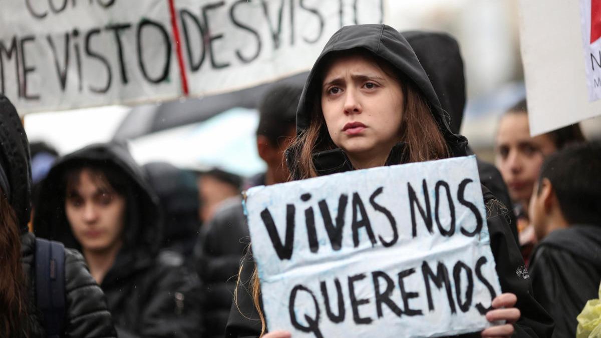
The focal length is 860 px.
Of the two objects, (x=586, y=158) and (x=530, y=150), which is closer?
(x=586, y=158)

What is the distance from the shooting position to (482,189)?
2.93 meters

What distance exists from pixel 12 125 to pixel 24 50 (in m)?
1.80

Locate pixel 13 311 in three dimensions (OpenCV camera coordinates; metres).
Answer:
(-1.00, 0.50, 3.00)

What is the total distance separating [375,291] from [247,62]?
2.49 m

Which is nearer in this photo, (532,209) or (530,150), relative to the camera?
(532,209)

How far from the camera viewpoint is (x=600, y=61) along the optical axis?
10.8ft

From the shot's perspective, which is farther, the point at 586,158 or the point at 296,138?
the point at 586,158

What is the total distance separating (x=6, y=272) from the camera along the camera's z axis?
3008 millimetres

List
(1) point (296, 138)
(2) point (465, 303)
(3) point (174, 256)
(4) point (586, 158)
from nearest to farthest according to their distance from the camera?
(2) point (465, 303)
(1) point (296, 138)
(4) point (586, 158)
(3) point (174, 256)

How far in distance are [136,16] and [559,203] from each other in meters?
2.56

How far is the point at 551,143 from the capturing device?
5141 mm

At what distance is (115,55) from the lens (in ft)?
16.1

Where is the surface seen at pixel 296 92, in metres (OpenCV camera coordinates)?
(-0.02, -0.44, 4.97)

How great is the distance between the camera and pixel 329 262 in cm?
257

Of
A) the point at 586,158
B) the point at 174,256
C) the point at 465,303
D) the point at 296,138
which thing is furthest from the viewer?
the point at 174,256

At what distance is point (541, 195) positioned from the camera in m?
4.26

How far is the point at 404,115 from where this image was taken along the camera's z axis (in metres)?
2.95

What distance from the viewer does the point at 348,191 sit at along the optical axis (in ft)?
8.56

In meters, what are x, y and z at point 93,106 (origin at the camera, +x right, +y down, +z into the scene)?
(-1.18, -0.36, 4.91)

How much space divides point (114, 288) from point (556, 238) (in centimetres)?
229

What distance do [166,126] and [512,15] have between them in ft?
66.6

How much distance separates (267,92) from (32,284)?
255 centimetres
